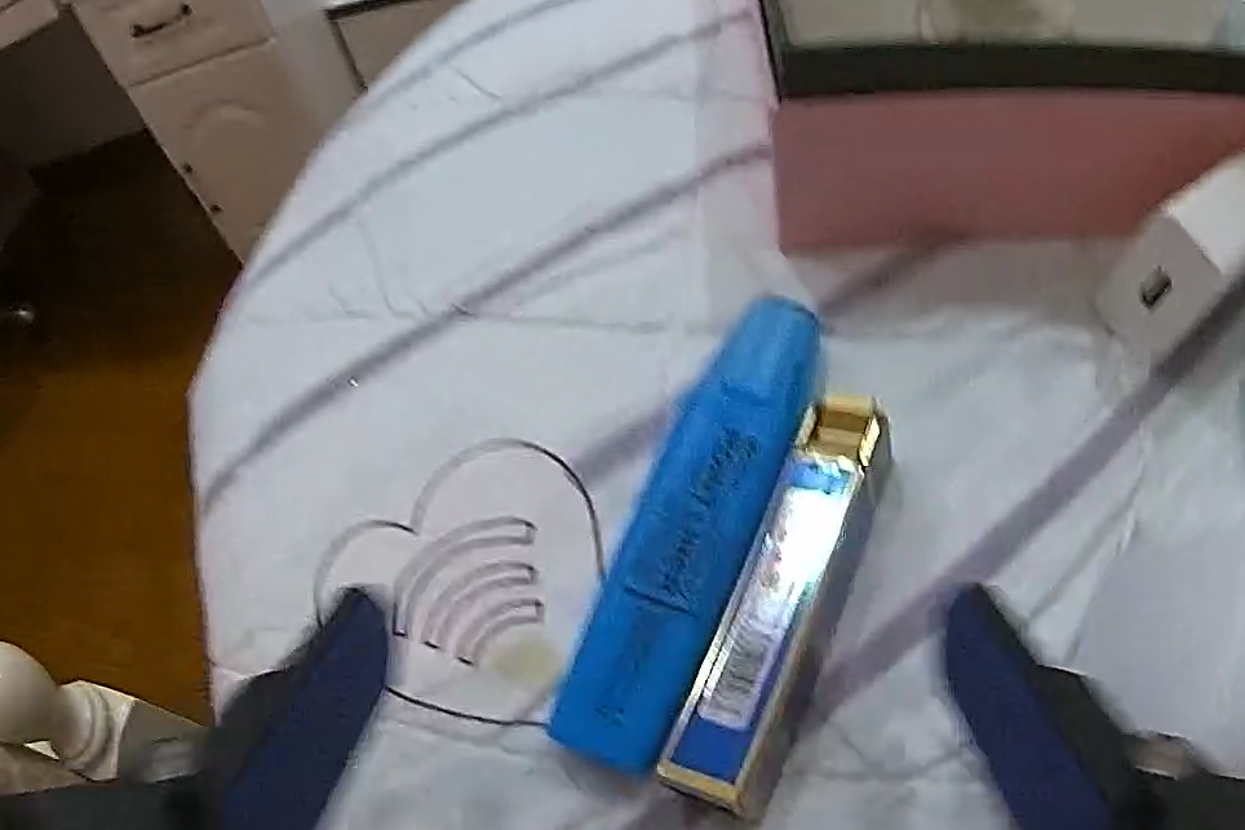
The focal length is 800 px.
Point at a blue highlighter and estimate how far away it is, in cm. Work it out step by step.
Position in the image: (710, 487)
Edge pixels: (637, 506), (748, 554)
Apparent size = √((748 − 637)² + (554 − 506)²) = 121 px
True size ≈ 2.1 cm
Depth = focal length × true size / apparent size = 800 × 2.1 / 121 = 13.9 cm
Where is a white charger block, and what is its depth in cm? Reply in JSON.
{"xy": [1227, 218], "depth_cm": 13.9}
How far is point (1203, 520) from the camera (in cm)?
13.7
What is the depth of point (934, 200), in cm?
18.1
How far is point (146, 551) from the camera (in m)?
1.017
